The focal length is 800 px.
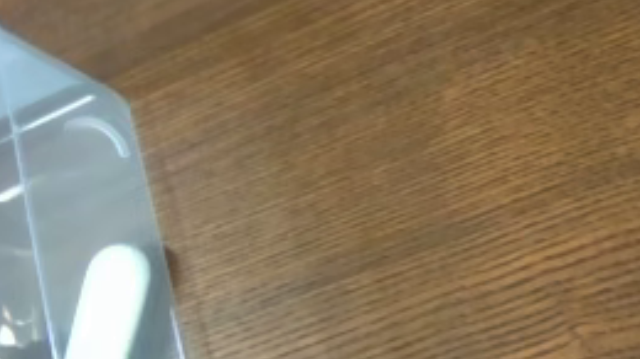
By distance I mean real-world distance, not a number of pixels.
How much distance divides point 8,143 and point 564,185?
199 mm

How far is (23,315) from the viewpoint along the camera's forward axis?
29.0 cm

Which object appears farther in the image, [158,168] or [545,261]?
[158,168]

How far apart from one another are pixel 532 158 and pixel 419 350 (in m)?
0.066

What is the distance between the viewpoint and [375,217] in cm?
24.8

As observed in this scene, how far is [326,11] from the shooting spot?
272mm

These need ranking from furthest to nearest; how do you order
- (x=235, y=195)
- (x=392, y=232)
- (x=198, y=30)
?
1. (x=198, y=30)
2. (x=235, y=195)
3. (x=392, y=232)

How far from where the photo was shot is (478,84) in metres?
0.243

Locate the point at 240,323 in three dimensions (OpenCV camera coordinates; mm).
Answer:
(-24, 45, 260)

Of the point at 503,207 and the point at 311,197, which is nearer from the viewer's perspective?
the point at 503,207

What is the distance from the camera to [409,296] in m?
0.238

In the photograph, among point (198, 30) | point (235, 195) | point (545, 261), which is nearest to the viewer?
point (545, 261)

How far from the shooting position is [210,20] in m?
0.291

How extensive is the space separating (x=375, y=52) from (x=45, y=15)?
5.45 inches

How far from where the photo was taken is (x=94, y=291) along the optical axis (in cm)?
26.6

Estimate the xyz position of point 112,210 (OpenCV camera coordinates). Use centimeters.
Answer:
(-6.9, 1.0, 28.5)

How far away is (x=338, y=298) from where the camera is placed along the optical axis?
0.811ft

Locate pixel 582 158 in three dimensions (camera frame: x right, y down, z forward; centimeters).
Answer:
(7.7, -0.6, 22.5)

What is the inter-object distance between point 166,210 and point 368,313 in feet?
0.268

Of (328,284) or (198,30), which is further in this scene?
(198,30)

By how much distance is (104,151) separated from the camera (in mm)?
292

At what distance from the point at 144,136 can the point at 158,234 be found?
3.7 cm

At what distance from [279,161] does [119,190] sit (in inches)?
2.32
